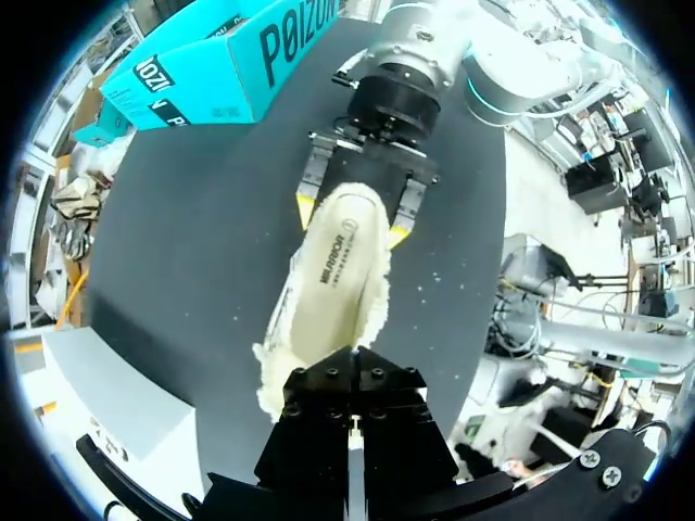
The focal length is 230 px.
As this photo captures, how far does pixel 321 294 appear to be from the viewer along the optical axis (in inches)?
8.94

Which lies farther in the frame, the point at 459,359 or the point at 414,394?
the point at 459,359

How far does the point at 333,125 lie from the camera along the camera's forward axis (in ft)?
0.870

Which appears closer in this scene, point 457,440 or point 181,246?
point 181,246

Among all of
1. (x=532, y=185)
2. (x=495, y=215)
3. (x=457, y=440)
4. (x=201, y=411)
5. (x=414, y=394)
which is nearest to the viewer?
(x=414, y=394)

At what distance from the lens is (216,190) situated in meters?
0.242

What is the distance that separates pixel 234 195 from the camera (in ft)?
0.802

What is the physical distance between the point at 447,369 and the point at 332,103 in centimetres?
40.1

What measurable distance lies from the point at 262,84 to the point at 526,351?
120.3 cm

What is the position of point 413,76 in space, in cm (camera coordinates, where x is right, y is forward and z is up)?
(4.4, 12.5, 14.5)

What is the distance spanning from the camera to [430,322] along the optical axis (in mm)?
265

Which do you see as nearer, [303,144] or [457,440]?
[303,144]

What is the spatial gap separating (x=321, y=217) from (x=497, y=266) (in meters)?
0.251

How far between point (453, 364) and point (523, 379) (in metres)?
0.897

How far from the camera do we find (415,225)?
27.0cm

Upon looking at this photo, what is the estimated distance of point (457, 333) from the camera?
26.9cm

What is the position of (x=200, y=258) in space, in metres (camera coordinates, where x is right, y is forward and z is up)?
(-0.188, 0.235, 0.010)

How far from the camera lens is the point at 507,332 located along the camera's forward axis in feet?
2.891

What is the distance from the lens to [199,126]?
24.1 cm

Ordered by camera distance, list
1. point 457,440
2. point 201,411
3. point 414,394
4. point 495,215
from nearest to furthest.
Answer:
1. point 414,394
2. point 201,411
3. point 495,215
4. point 457,440

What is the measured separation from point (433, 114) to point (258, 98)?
8.83 inches

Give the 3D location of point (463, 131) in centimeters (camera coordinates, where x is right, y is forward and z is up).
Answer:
(17.5, 29.4, 21.9)

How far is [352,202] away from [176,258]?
0.233 metres
